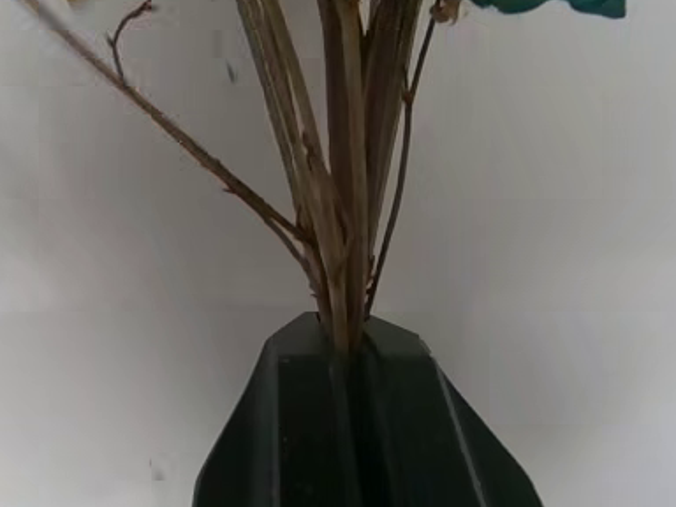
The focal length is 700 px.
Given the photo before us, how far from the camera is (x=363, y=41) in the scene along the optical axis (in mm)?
85

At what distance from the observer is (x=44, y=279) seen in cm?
11.2

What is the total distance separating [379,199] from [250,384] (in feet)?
0.093

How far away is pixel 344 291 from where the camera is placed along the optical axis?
88 millimetres

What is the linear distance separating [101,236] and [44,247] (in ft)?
0.033

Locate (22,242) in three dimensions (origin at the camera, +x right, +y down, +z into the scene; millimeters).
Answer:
(-53, -2, 111)

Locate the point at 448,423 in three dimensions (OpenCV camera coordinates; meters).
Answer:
(0.011, 0.018, 0.074)

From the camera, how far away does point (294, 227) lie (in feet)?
0.298

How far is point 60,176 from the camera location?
110 mm

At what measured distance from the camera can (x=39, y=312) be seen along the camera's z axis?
0.371 ft

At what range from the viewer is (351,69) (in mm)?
85

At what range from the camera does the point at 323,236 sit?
0.285 ft

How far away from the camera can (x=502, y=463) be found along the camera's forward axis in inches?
2.85

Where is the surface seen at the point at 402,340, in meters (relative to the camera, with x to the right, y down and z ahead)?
(0.008, 0.011, 0.087)
